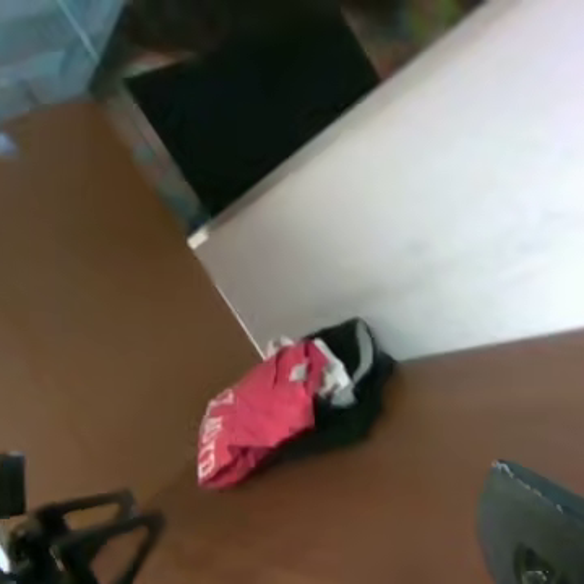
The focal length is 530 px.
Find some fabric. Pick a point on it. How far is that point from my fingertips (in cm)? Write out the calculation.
Where the fingertips would meet: at (231, 483), depth ≈ 9.5 cm
Fabric: at (260, 412), depth ≈ 77.5 cm
Forward = object depth - fingertip depth = 77.5 - 9.5 = 68.0 cm
Right of the fingertips ≈ 4.2 cm
Down from the fingertips ≈ 14.6 cm
Straight-line distance = √(forward² + right² + down²) = √(68.0² + 4.2² + 14.6²) = 69.7 cm
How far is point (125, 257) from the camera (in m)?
1.08
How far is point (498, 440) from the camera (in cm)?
53.6
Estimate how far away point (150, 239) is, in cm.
111.5
